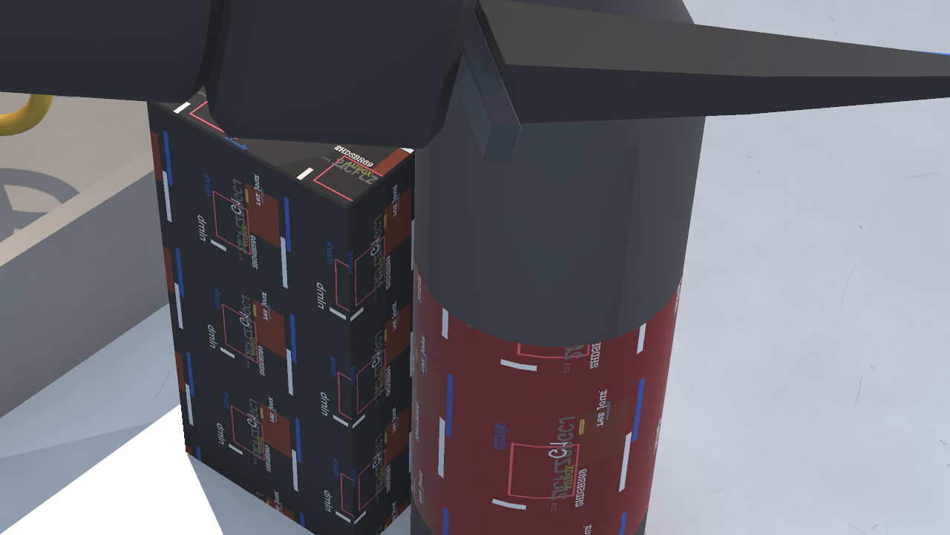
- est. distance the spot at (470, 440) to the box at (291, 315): 7.7 cm
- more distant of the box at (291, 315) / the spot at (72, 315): the spot at (72, 315)
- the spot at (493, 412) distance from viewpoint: 61.3 cm
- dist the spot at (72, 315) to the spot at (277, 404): 12.5 cm
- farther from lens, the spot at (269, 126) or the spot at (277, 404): the spot at (277, 404)
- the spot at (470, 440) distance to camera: 62.8 cm
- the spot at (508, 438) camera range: 61.9 cm
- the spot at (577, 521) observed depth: 65.0 cm
